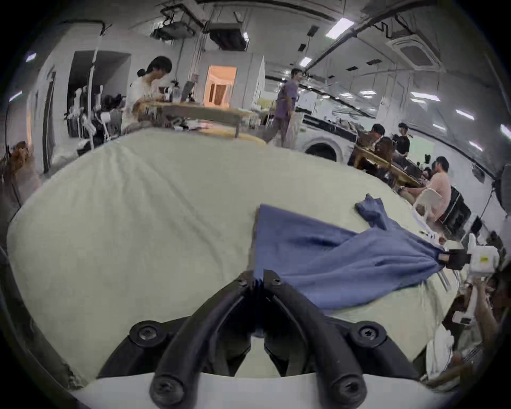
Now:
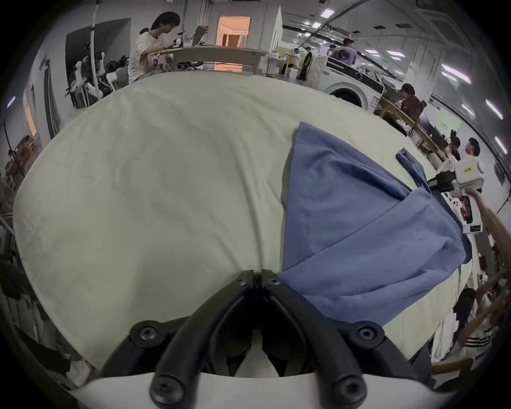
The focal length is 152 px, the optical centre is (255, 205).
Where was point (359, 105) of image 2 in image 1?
[333, 157]
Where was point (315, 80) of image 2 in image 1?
[293, 137]
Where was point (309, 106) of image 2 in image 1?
[284, 184]
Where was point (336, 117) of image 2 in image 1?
[309, 191]
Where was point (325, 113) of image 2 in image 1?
[298, 190]
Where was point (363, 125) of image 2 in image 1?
[336, 190]
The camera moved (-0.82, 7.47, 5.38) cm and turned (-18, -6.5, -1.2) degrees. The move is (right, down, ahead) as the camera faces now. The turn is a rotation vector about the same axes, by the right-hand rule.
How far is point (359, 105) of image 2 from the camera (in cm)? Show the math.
Match in image 1: (333, 157)
Lens distortion: too large to triangulate
Estimated depth ≈ 93.5 cm
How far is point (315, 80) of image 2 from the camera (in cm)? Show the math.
Match in image 1: (293, 137)
Lens distortion: too large to triangulate
Estimated depth ≈ 91.3 cm
